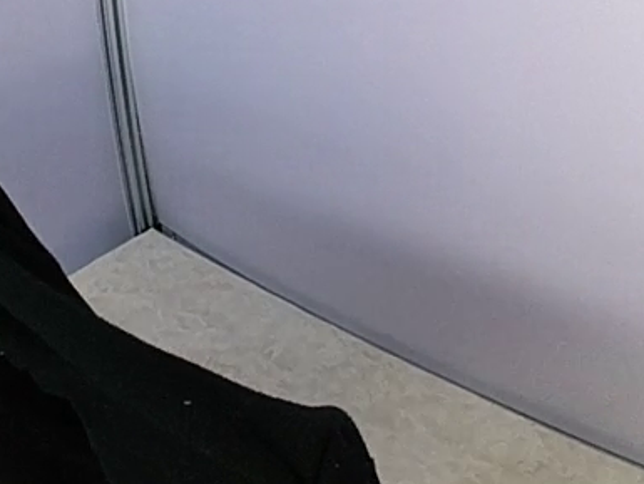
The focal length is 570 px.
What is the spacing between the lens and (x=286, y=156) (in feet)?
2.287

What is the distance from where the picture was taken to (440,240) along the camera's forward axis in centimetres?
60.8

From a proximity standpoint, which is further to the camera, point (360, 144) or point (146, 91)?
point (146, 91)

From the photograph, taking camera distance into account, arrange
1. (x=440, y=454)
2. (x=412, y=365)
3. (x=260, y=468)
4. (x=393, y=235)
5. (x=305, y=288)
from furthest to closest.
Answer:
(x=305, y=288) > (x=412, y=365) > (x=393, y=235) > (x=440, y=454) > (x=260, y=468)

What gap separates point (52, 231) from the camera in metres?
0.843

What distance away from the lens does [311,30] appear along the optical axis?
0.581m

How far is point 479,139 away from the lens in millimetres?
523

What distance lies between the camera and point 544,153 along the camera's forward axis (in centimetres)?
48.7

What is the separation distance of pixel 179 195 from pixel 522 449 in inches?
24.38

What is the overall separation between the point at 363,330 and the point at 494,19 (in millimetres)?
442

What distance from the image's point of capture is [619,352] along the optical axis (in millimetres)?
528

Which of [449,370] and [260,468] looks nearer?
[260,468]

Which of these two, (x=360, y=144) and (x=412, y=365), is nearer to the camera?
(x=360, y=144)

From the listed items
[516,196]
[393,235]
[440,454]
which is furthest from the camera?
[393,235]

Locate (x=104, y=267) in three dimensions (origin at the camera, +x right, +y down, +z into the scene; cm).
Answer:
(-34.4, 4.4, 86.1)

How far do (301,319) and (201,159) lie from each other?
0.269 m

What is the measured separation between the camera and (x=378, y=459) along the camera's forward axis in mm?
590

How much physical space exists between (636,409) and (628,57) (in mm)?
372

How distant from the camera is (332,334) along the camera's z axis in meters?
0.753

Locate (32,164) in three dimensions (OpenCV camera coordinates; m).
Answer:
(-0.432, -0.108, 0.771)

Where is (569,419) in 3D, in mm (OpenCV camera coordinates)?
(288, 212, 606)

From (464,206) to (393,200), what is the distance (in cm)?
8.5

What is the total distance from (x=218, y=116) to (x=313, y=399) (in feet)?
1.262
